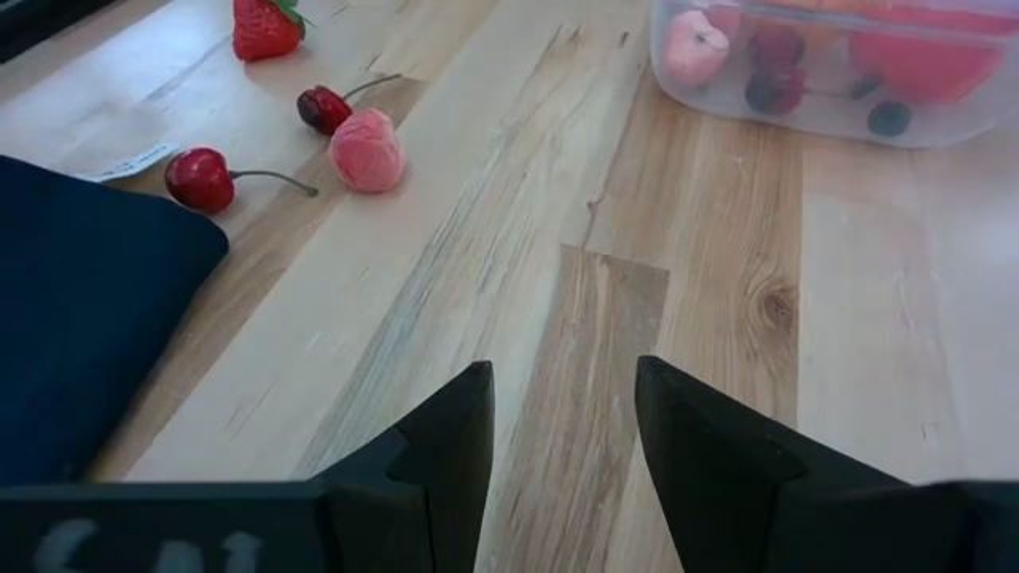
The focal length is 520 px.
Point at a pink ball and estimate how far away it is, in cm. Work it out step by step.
Position in the image: (366, 153)
Edge pixels: (349, 117), (385, 190)
Span in the image = √((385 - 349)² + (190 - 117)²) = 81 px
Physical span ≈ 3.1 cm
Distance from the camera = focal length × physical span / span in the image = 520 × 3.1 / 81 = 19.9 cm
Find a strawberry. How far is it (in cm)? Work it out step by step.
Position in the image: (266, 26)
Edge pixels: (234, 31), (304, 31)
Span in the image = 304 - 234 = 70 px
Physical span ≈ 3.4 cm
Distance from the camera = focal length × physical span / span in the image = 520 × 3.4 / 70 = 25.3 cm
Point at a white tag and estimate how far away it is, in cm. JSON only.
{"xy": [136, 164], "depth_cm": 20.9}
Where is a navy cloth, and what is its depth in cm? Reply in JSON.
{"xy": [112, 255], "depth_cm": 16.7}
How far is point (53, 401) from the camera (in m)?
0.141
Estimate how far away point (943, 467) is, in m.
0.141
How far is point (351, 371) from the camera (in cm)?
16.0
